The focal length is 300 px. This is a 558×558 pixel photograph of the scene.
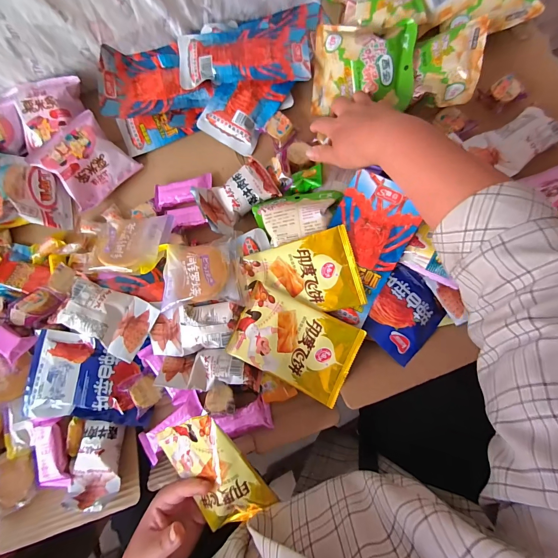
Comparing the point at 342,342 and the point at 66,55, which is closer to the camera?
the point at 342,342

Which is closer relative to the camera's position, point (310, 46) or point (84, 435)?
point (84, 435)

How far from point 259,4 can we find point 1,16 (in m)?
0.35

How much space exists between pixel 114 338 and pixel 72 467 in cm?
19.1

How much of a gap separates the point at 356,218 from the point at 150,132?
0.36 meters

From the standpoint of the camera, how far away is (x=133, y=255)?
0.41 meters

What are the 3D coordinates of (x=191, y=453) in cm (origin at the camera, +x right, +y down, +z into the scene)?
(-10.0, 19.9, 34.5)

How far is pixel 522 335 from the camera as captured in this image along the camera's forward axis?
0.23 m

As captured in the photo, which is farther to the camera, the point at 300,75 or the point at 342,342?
the point at 300,75

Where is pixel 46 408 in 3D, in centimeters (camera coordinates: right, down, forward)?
(-32.0, 17.8, 41.7)

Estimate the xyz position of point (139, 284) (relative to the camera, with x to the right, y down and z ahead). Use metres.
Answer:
(-0.193, 0.008, 0.420)

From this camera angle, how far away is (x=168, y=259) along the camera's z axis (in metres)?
0.41

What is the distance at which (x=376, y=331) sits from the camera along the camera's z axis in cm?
39.5

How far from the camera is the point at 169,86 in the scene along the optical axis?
46.4cm

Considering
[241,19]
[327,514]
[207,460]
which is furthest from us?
[241,19]

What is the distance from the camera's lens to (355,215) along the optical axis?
392mm

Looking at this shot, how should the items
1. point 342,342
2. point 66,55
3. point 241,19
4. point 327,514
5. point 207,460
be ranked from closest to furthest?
point 327,514, point 207,460, point 342,342, point 66,55, point 241,19

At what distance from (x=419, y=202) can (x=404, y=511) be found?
288 millimetres

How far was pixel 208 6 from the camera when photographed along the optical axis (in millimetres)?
460

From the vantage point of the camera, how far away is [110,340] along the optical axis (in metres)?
0.40

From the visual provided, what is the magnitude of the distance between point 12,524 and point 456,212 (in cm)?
67.9

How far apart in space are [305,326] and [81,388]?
1.052ft

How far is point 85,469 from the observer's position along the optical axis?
40.2 centimetres
